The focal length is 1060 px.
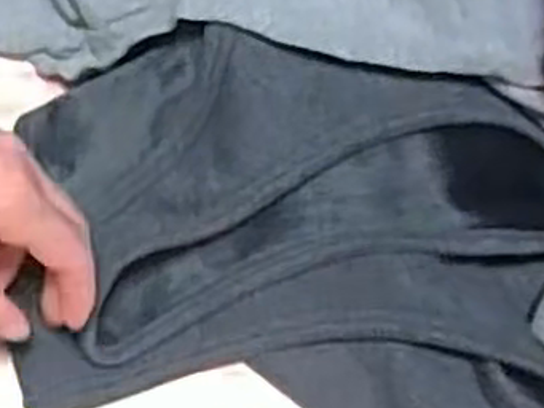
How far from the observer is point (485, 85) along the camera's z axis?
18.02 inches

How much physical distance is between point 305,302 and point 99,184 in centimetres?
11.1

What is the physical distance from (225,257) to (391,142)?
0.295ft

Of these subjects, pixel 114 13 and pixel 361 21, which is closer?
pixel 361 21

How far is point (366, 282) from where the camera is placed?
47.6 centimetres

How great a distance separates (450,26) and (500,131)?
0.165 ft

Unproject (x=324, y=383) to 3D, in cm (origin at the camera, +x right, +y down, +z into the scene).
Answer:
(2.4, 8.2, 48.9)

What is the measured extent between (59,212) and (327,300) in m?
0.134

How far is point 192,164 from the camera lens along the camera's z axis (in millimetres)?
473

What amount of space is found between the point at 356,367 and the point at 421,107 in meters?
0.119

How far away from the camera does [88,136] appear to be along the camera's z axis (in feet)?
1.656

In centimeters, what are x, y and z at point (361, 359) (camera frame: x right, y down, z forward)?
(4.0, 7.0, 48.1)

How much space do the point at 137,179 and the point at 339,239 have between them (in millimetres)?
95

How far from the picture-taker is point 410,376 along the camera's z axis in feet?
1.558

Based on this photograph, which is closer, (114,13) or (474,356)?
(474,356)

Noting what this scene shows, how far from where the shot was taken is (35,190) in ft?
1.333

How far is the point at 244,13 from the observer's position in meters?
0.454

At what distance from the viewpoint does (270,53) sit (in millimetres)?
454

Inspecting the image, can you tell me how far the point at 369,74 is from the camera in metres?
0.457

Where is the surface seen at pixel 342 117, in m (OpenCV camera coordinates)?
(0.030, -0.037, 0.462)
